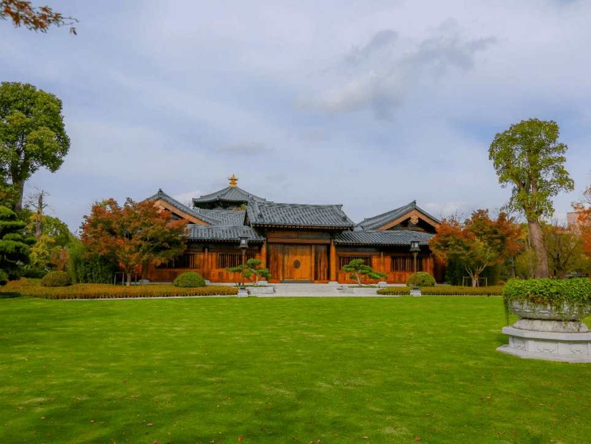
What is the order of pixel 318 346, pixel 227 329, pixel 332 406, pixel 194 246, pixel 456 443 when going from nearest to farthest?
pixel 456 443 < pixel 332 406 < pixel 318 346 < pixel 227 329 < pixel 194 246

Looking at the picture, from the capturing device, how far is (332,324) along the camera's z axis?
11150mm

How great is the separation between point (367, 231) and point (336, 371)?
24632 millimetres

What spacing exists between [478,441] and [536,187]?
89.0 ft

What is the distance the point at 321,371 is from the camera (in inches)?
242

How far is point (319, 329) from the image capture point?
10359mm

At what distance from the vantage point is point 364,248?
28867 millimetres

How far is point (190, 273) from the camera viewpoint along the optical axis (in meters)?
23.3

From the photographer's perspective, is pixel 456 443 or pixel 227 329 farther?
pixel 227 329

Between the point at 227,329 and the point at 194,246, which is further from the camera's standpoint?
the point at 194,246

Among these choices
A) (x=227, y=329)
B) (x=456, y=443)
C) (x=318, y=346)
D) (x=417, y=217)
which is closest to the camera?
(x=456, y=443)

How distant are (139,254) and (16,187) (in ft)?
48.8

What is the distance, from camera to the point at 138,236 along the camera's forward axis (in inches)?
851

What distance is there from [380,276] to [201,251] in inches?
444

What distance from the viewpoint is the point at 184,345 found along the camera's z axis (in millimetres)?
8167

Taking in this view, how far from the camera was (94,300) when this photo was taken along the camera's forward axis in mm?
18025

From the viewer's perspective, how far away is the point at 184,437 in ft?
12.4

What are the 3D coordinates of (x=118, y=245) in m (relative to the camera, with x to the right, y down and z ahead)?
(-8.82, 1.17, 21.23)

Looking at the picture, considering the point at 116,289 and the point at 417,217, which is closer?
the point at 116,289

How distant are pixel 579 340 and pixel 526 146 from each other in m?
23.8

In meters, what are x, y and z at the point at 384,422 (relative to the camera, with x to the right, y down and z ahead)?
(0.89, 1.98, 4.17)

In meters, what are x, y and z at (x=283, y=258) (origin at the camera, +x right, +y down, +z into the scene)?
(-0.80, 2.39, 27.66)

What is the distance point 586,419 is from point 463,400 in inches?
47.2
